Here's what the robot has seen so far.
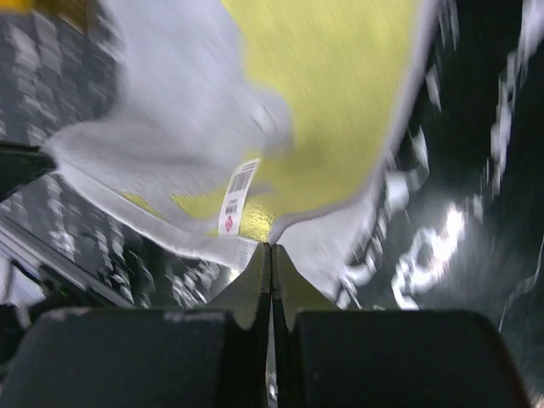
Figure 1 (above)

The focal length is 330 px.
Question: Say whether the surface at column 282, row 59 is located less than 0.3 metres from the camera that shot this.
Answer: yes

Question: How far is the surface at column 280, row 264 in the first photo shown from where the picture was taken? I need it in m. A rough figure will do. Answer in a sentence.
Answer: The surface at column 280, row 264 in the first photo shown sits 0.11 metres from the camera.

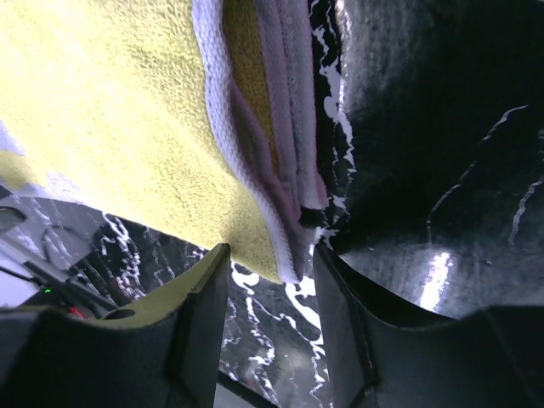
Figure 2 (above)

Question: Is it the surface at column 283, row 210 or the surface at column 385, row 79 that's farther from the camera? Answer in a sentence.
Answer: Between the surface at column 283, row 210 and the surface at column 385, row 79, the greater distance from the camera belongs to the surface at column 283, row 210.

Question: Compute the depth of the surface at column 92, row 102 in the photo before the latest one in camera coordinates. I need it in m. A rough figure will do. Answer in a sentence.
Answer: The camera is separated from the surface at column 92, row 102 in the photo before the latest one by 0.36 metres.

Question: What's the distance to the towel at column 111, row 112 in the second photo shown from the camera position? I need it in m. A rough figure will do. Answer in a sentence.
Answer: The towel at column 111, row 112 in the second photo shown appears at a camera distance of 0.14 metres.

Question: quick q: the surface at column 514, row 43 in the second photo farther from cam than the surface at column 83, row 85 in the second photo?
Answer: no

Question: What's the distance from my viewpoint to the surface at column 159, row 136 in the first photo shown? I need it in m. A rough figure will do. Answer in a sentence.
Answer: From the lens, the surface at column 159, row 136 in the first photo shown is about 0.30 metres away.

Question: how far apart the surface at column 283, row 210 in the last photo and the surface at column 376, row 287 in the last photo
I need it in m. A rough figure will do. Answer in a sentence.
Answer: The surface at column 283, row 210 in the last photo and the surface at column 376, row 287 in the last photo sit about 0.04 metres from each other.

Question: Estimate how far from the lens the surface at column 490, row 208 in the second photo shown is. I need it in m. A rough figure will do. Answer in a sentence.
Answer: In camera coordinates, the surface at column 490, row 208 in the second photo shown has a depth of 0.10 metres.

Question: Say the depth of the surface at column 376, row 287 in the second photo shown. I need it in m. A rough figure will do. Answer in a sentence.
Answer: The surface at column 376, row 287 in the second photo shown lies at roughly 0.09 metres from the camera.

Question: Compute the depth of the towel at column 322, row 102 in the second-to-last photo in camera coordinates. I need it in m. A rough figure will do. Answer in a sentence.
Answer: The distance between the lens and the towel at column 322, row 102 in the second-to-last photo is 0.22 metres.

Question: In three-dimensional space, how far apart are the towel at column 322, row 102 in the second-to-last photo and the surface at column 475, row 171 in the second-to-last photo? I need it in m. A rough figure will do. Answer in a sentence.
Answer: As the crow flies, the towel at column 322, row 102 in the second-to-last photo to the surface at column 475, row 171 in the second-to-last photo is 0.10 metres.

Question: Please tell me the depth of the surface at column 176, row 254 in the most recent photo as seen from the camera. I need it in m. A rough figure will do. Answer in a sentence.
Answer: The photo places the surface at column 176, row 254 in the most recent photo at a depth of 0.24 metres.

